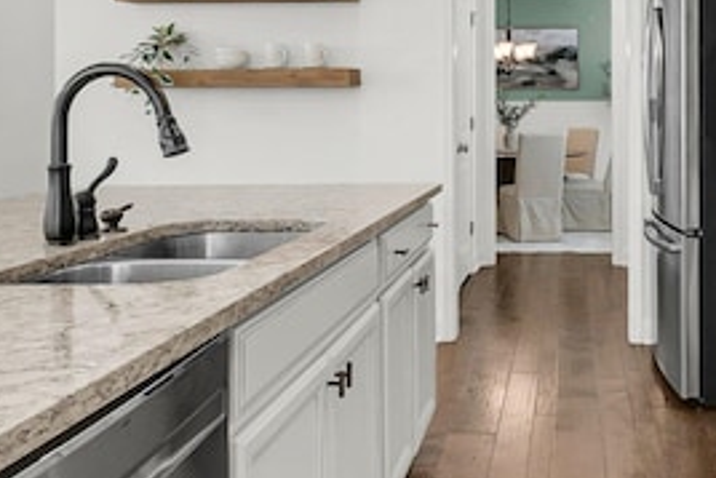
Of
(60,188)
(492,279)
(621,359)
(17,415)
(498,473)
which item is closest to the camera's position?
(17,415)

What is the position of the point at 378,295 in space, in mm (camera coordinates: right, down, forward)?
(55, 133, 2343)

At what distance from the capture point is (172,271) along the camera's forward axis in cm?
208

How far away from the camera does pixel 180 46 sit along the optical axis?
4963mm

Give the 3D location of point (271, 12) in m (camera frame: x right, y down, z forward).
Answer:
(-0.42, -1.13, 4.85)

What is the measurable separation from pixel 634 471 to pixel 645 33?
2.06m

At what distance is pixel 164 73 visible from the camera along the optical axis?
482 centimetres

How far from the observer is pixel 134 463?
3.59 ft

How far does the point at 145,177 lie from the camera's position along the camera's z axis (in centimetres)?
509

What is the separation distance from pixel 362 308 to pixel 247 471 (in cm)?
77

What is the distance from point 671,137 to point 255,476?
8.54ft

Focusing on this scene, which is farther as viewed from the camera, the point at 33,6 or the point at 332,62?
the point at 33,6

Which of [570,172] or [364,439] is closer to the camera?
[364,439]

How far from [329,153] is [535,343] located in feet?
4.57

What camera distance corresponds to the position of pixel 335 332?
1.92m

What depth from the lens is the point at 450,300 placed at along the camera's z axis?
15.7ft

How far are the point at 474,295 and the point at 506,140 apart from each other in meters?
3.25

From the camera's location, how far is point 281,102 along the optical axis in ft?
16.1

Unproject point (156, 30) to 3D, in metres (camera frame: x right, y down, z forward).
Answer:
(-0.97, -1.04, 4.94)

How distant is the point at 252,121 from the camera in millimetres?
4950

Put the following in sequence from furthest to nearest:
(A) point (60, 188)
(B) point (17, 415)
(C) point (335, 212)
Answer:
(C) point (335, 212) > (A) point (60, 188) > (B) point (17, 415)

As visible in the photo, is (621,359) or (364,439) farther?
(621,359)

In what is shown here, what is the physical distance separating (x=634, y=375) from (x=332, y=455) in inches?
97.2
